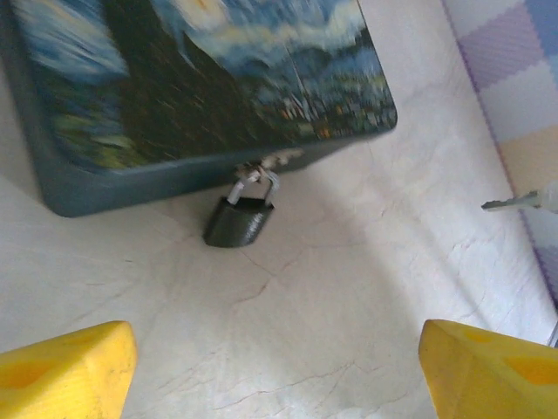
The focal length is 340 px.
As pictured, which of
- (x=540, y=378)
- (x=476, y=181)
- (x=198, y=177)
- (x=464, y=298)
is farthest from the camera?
(x=476, y=181)

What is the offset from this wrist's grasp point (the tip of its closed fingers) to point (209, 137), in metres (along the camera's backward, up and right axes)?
(-0.025, 0.060, -0.023)

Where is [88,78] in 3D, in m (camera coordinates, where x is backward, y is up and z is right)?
(-0.098, 0.038, -0.053)

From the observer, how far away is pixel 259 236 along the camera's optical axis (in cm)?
21.2

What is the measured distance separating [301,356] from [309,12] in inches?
7.56

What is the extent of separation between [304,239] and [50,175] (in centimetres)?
15.3

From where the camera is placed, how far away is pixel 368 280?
0.860 feet

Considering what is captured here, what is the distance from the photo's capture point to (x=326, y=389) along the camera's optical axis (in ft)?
0.71

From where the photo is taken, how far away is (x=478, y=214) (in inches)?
15.86

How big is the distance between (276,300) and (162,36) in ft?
0.50

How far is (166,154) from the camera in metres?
0.11

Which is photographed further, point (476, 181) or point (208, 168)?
point (476, 181)

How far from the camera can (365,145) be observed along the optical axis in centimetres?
29.9

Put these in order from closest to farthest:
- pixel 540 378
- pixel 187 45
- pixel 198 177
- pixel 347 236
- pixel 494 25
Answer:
pixel 540 378, pixel 187 45, pixel 198 177, pixel 347 236, pixel 494 25

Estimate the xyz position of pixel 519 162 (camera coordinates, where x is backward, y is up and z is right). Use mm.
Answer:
(-523, 74, 378)

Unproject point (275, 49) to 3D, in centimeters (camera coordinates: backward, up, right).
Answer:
(-14.6, 6.9, 0.0)

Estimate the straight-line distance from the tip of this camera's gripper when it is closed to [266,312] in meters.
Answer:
0.11

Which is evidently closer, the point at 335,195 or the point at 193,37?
the point at 193,37

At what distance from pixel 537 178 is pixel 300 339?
1.639ft

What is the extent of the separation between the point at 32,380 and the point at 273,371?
154 mm

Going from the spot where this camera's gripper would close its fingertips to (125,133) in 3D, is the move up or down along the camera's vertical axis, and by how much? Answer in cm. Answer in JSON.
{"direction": "up", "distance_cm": 5.8}

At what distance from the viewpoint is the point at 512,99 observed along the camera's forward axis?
508 mm

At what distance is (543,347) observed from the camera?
0.07 metres

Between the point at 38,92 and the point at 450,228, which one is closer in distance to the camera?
the point at 38,92

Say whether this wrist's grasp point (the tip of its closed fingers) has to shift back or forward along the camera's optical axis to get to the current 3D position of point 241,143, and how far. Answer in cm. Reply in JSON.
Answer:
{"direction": "forward", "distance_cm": 3.2}

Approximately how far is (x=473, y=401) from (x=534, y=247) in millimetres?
571

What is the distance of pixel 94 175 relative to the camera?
0.310 feet
